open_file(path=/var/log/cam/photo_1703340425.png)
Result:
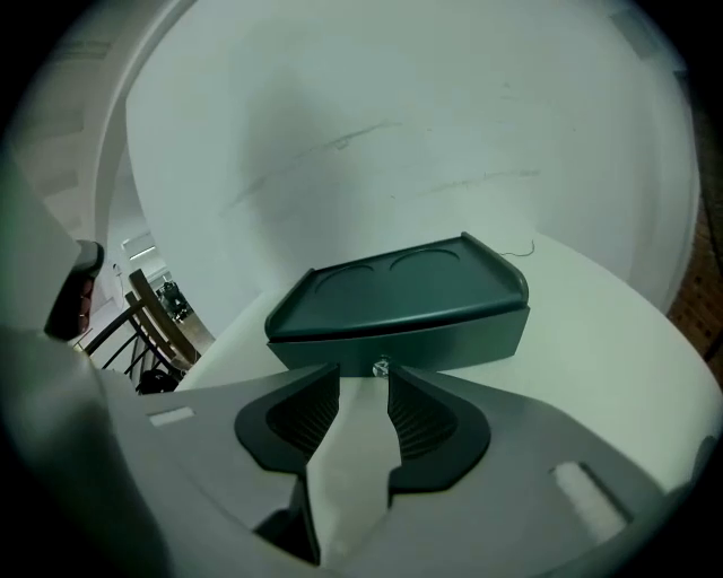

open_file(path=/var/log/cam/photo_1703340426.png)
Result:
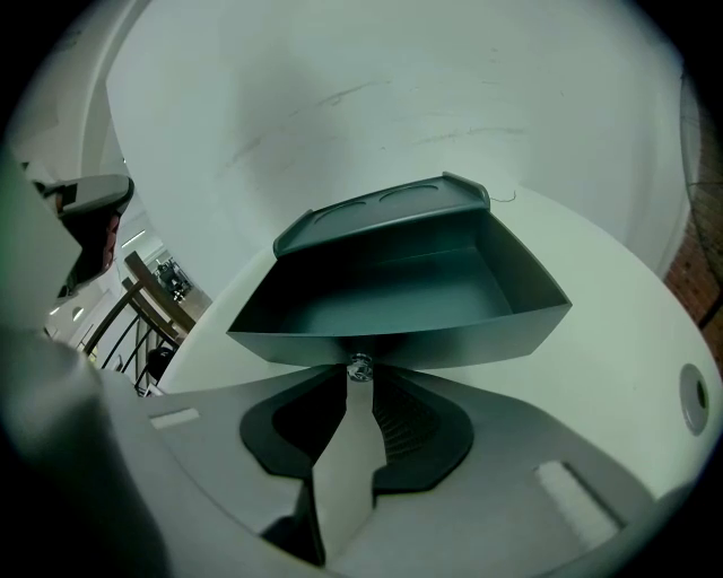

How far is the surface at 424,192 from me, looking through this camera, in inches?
Roughly 8 inches
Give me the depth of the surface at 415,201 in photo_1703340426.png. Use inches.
Roughly 7 inches
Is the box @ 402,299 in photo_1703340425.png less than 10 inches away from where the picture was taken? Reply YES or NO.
YES
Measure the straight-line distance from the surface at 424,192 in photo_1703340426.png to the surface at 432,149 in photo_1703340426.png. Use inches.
Roughly 9 inches
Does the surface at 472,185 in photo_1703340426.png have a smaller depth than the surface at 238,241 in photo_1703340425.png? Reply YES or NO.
YES
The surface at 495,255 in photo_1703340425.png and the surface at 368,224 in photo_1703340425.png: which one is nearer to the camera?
The surface at 495,255 in photo_1703340425.png
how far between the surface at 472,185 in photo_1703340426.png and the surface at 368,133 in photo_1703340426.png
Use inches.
Roughly 12 inches
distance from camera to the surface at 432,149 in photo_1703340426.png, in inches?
Roughly 12 inches
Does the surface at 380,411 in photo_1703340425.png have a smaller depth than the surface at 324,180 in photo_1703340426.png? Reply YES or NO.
YES
